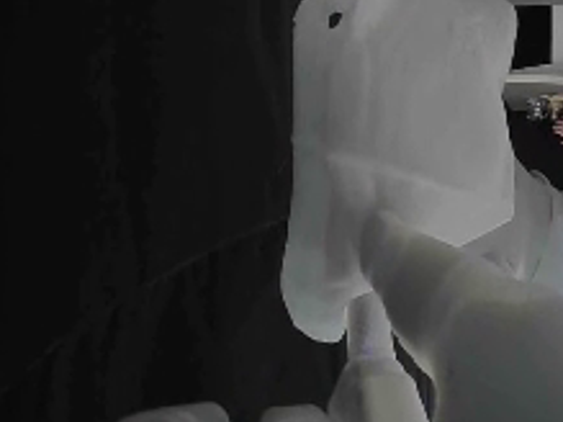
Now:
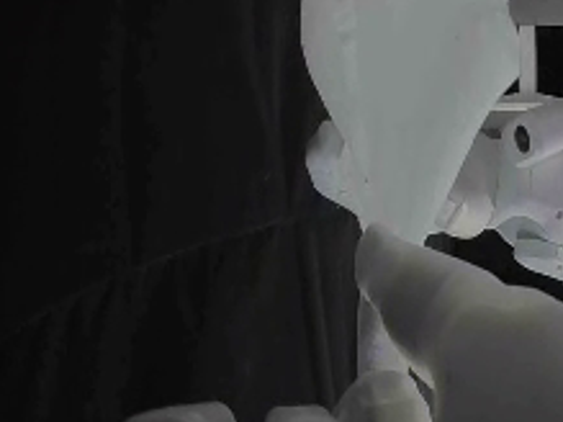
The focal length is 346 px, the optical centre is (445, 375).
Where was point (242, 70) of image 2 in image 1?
[249, 58]
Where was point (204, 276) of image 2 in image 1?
[215, 283]
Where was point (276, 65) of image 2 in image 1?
[286, 48]
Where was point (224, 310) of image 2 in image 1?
[238, 313]
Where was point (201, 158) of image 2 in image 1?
[207, 159]
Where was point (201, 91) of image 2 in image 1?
[203, 88]
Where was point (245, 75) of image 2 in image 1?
[252, 63]
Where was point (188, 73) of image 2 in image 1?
[188, 71]
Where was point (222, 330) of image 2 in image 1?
[236, 334]
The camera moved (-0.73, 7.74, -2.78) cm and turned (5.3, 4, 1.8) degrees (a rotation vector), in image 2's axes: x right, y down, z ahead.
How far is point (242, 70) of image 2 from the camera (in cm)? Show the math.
Match in image 1: (249, 58)
Lens distortion: too large to triangulate
Depth by eye ≈ 53.9 cm
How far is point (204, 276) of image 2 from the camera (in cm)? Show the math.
Match in image 1: (215, 283)
Lens distortion: too large to triangulate
Depth by eye ≈ 55.1 cm
